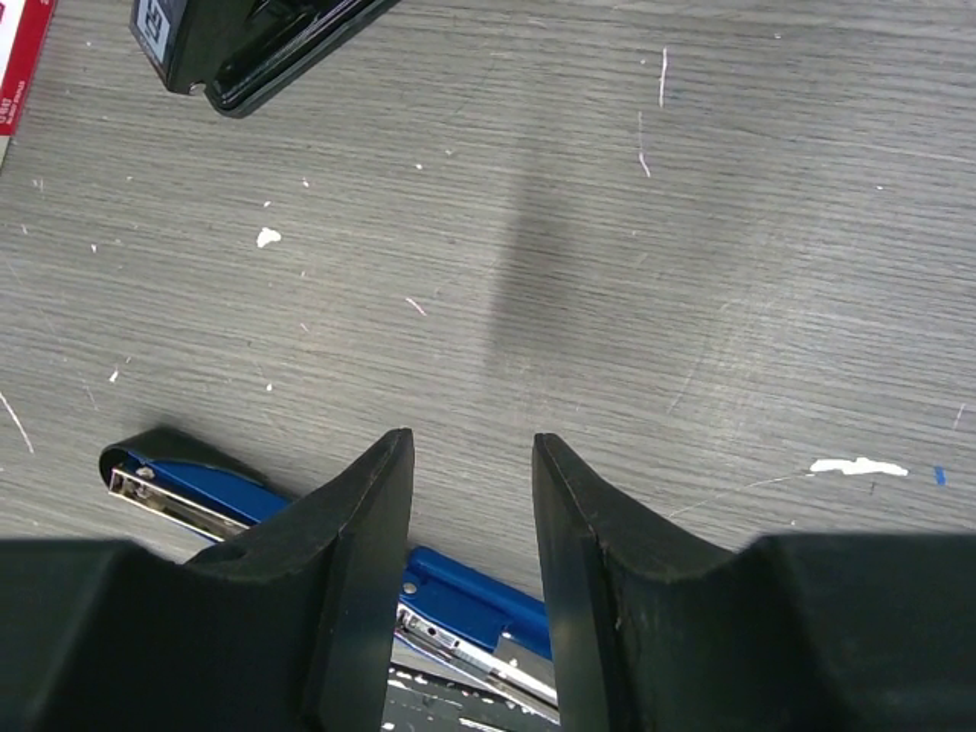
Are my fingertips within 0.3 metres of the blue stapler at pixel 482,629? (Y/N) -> Y.
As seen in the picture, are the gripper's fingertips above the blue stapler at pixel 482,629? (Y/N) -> Y.
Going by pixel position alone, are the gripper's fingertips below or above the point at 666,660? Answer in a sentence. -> In the image, the gripper's fingertips are above the point at 666,660.
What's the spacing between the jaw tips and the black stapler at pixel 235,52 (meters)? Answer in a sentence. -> The fingertips are 0.153 metres from the black stapler at pixel 235,52.
